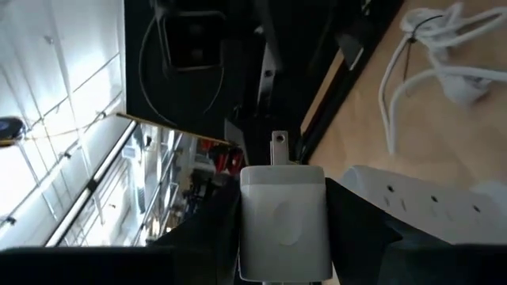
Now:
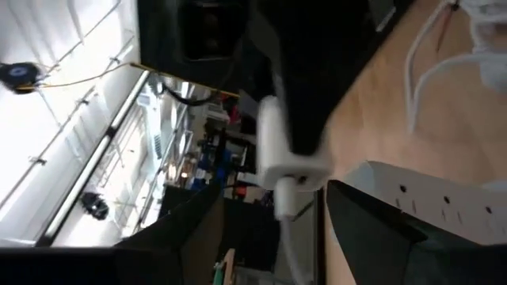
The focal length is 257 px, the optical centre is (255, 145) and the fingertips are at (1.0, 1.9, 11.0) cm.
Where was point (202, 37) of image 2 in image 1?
[187, 47]
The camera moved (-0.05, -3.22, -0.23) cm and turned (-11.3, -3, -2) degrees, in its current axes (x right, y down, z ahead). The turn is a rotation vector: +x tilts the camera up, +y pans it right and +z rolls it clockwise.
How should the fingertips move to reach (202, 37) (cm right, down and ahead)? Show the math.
Match in image 1: (187, 47)
Lens distortion: small
Without the rotation = (187, 47) rotated by (11.3, 3, 2) degrees = (200, -17)
Parallax in y = -17 - 37 = -54 px
Pixels from centre = -17 - 145 = -162 px
Depth = (focal length * move down - pixels from centre * move ahead) / parallax = (257 * (-3.22) - (-162) * (-0.23)) / (-54) = (-827.54 - 37.26) / (-54) = -864.8 / (-54) = 16.0 cm
Right of the camera = (x - centre x) * depth / focal length = (202 - 255) * 16.0 / 257 = -3.3 cm
Down from the camera = (y - centre y) * depth / focal length = (37 - 145) * 16.0 / 257 = -6.7 cm
Offset = (right, down, depth) - fingertips = (-3.3, -6.7, 16.0) - (1.0, 1.9, 11.0) = (-4.3, -8.6, 5.0) cm
Would the fingertips close on that exact spot? no
